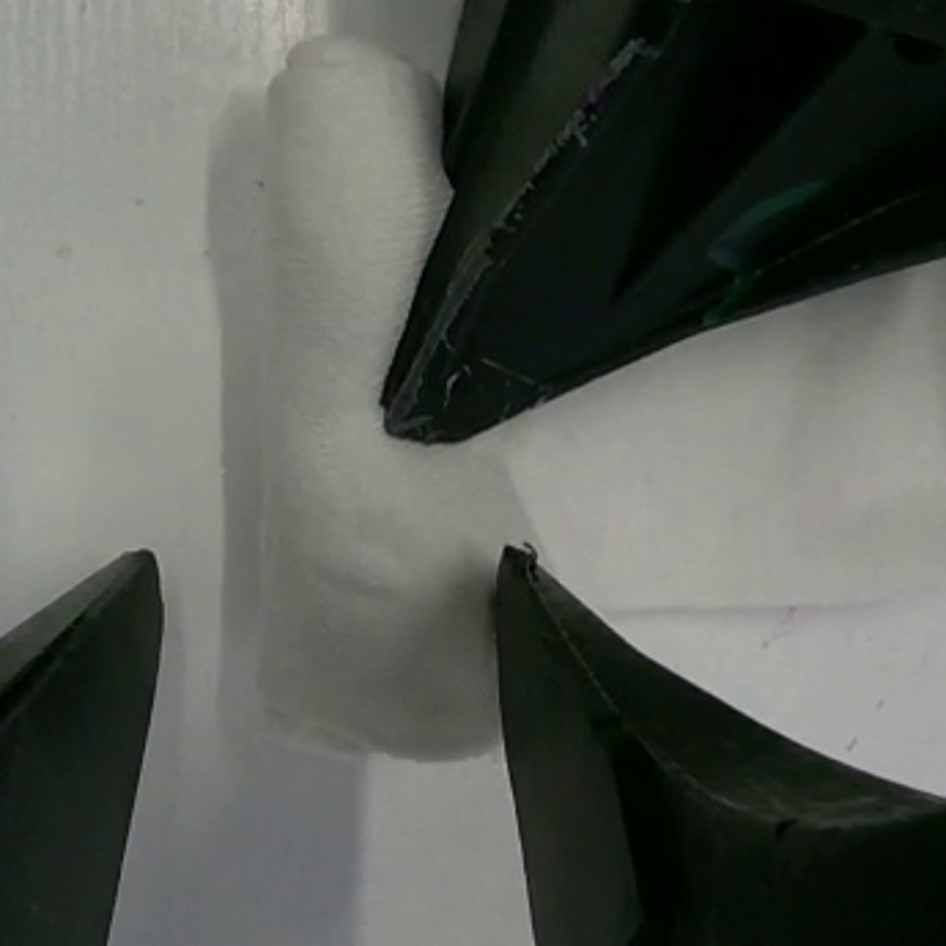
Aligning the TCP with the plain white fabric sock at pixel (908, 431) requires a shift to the right.
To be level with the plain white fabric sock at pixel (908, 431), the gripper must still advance 5.5 centimetres.
